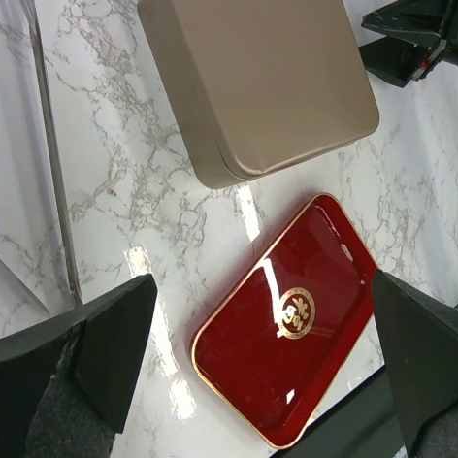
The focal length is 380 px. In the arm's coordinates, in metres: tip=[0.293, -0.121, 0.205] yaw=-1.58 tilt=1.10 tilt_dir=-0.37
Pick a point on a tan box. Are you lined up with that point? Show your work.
Tan box: pixel (265, 80)
Going straight down, the gripper lands at: (125, 277)
Gap right in the image ≈ 0.088 m
Gap up in the image ≈ 0.164 m
Image right, in the arm's axes = (cos(yaw), sin(yaw)) = (cos(-1.58), sin(-1.58)) = (-0.009, -1.000)
Image up, in the arm's axes = (-sin(yaw), cos(yaw)) = (1.000, -0.009)
Move = gap right × image right + gap up × image up = 0.088 × (-0.009, -1.000) + 0.164 × (1.000, -0.009) = (0.163, -0.089) m
Target = tip + move = (0.293, -0.121) + (0.163, -0.089) = (0.456, -0.210) m
Distance to move = √(0.163² + (-0.089)²) = 0.186 m
Lined up (within 0.02 m)? 0.186 ≥ 0.02, so no
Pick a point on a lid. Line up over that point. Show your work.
Lid: pixel (272, 348)
Going straight down, the gripper lands at: (125, 277)
Gap right in the image ≈ 0.153 m
Gap up in the image ≈ -0.075 m
Image right, in the arm's axes = (cos(yaw), sin(yaw)) = (cos(-1.58), sin(-1.58)) = (-0.009, -1.000)
Image up, in the arm's axes = (-sin(yaw), cos(yaw)) = (1.000, -0.009)
Move = gap right × image right + gap up × image up = 0.153 × (-0.009, -1.000) + (-0.075) × (1.000, -0.009) = (-0.076, -0.152) m
Target = tip + move = (0.293, -0.121) + (-0.076, -0.152) = (0.217, -0.273) m
Distance to move = √((-0.076)² + (-0.152)²) = 0.170 m
Lined up to begin with (within 0.02 m)? 0.170 ≥ 0.02, so no
